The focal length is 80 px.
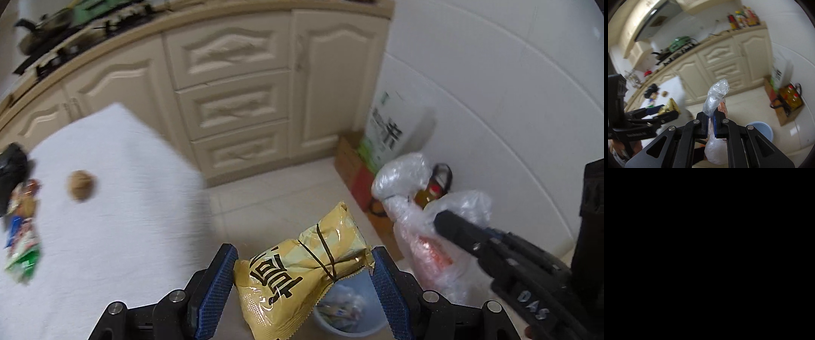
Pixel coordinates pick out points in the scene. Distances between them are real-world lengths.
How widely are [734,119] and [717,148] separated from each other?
2.832ft

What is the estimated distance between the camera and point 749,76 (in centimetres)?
90.4

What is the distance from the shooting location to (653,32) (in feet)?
3.346

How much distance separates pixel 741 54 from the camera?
756 mm

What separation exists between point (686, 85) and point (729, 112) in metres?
0.674

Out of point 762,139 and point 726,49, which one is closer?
point 762,139

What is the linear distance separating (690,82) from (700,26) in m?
0.973

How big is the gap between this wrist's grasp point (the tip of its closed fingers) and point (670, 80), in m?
0.509

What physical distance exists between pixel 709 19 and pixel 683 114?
1397 millimetres

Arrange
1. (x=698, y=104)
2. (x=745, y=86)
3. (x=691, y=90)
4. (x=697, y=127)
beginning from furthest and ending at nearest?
(x=698, y=104)
(x=691, y=90)
(x=745, y=86)
(x=697, y=127)

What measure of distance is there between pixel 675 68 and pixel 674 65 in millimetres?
40

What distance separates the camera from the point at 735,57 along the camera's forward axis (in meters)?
0.786

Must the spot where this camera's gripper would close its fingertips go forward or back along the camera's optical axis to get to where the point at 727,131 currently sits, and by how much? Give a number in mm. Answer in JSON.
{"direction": "back", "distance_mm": 58}

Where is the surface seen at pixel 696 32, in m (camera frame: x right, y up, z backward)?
(-0.227, 0.908, -1.155)

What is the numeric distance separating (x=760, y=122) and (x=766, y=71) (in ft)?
2.226

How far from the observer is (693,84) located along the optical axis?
1.057m

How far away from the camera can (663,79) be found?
1.059 metres

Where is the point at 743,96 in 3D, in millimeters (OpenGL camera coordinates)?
(474, -160, -1025)

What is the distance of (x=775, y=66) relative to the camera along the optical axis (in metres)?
0.537

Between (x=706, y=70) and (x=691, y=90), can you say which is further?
(x=691, y=90)

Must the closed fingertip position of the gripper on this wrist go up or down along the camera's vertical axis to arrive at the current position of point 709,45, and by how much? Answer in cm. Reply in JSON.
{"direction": "up", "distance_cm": 43.8}

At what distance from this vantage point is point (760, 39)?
609 millimetres

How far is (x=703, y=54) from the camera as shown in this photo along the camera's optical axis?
2.641 feet

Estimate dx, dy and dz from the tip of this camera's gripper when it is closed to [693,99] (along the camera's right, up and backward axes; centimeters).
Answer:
(-27.3, -20.0, -113.4)

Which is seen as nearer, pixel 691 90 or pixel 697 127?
pixel 697 127

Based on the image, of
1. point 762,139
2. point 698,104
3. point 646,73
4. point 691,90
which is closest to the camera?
point 762,139

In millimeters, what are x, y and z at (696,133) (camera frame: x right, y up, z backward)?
(-14, -50, -71)
